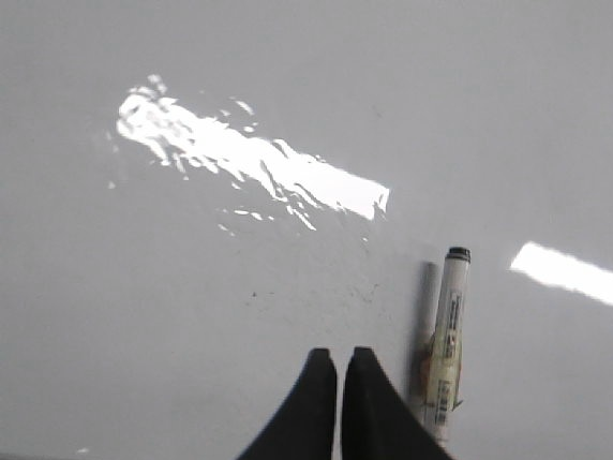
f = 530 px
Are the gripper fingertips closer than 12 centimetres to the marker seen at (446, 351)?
no
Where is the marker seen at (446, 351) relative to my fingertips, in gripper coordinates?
6.1 centimetres to the right; 9.6 centimetres down; 16.2 centimetres forward
